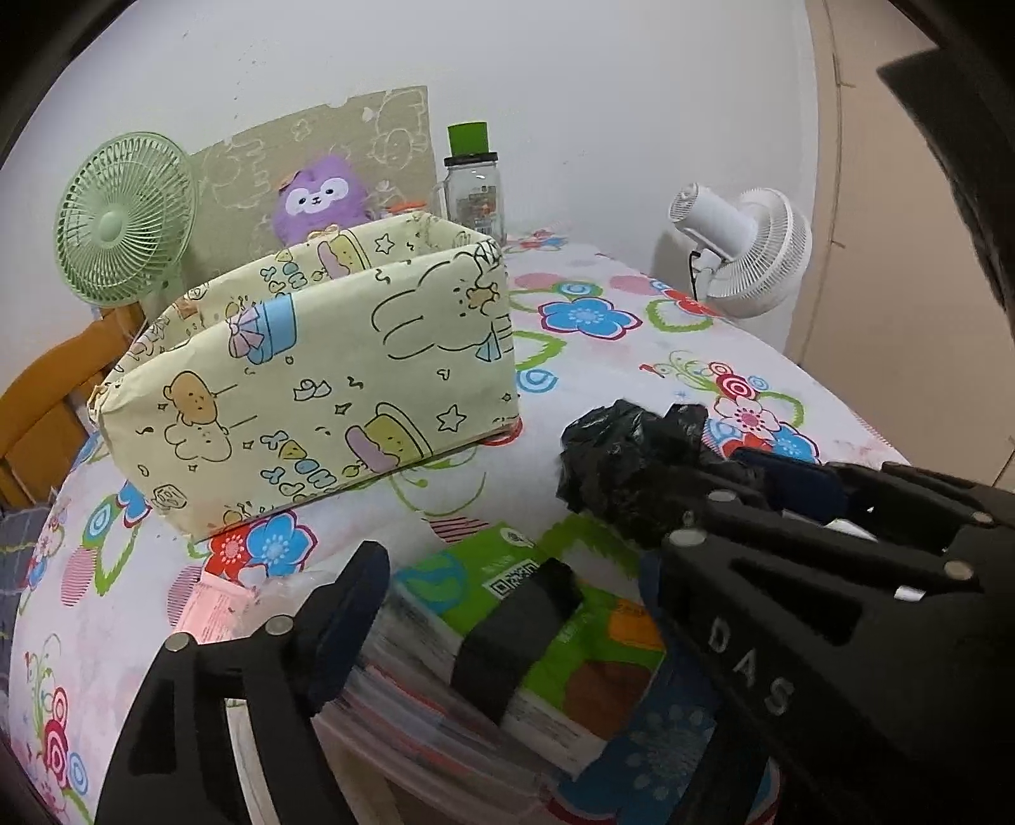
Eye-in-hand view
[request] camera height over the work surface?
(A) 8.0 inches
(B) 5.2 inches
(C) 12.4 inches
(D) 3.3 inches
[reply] B
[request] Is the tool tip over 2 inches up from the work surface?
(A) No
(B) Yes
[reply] A
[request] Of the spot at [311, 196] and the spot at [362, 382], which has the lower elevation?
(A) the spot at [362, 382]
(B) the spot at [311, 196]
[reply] A
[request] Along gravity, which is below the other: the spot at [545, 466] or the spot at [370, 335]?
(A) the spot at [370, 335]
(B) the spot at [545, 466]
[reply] B
